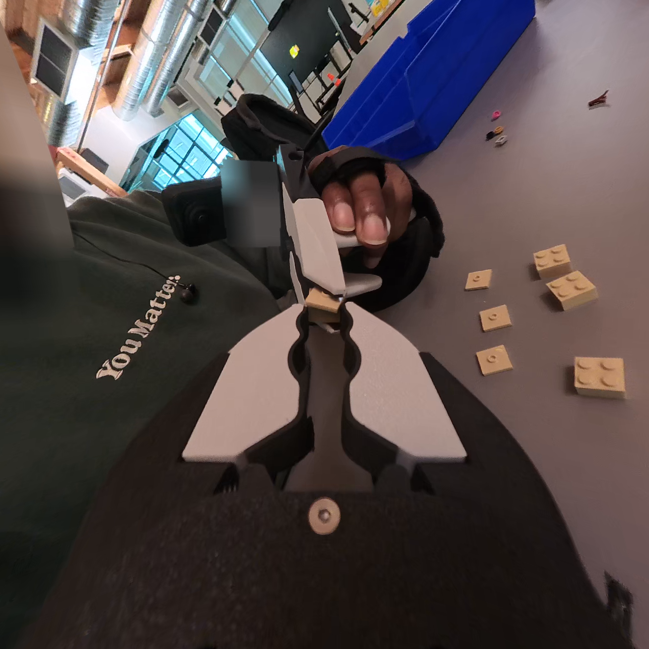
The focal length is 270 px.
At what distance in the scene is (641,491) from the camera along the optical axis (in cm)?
10.6

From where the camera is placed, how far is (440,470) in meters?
0.060

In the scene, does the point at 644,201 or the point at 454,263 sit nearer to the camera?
the point at 644,201

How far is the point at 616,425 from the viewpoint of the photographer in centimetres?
12.0

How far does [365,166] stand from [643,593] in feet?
0.674

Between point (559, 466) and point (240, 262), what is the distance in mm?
388

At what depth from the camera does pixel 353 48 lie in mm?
2766

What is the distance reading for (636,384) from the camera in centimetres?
12.3

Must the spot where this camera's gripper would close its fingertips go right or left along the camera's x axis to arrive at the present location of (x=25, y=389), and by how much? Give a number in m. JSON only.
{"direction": "left", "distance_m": 0.206}

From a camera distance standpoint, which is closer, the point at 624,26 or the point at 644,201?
the point at 644,201

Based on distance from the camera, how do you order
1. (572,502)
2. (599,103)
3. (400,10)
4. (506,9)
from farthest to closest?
1. (400,10)
2. (506,9)
3. (599,103)
4. (572,502)

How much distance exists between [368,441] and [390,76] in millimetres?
683

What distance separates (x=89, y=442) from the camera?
0.189m

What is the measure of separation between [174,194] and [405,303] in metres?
0.203

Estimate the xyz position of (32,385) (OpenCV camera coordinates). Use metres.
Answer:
(-0.204, 0.043, 0.190)

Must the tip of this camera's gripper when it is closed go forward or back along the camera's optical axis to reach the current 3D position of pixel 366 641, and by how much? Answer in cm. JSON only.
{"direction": "back", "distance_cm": 10.7}

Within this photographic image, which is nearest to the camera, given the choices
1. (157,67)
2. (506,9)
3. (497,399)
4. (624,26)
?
(497,399)

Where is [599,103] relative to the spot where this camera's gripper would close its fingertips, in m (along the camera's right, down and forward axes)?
(0.230, -0.176, 0.084)

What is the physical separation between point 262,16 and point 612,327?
23.668ft

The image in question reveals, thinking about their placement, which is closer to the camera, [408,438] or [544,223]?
[408,438]

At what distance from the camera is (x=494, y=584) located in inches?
1.64

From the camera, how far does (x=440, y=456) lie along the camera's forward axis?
0.207 ft

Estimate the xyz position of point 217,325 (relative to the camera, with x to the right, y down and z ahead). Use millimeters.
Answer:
(-106, 1, 271)

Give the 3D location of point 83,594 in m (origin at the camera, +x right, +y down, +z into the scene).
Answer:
(-0.039, 0.043, 0.044)

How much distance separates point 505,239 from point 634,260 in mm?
79

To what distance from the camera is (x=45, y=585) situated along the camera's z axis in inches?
6.38

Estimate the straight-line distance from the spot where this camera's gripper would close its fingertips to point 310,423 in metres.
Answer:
0.142
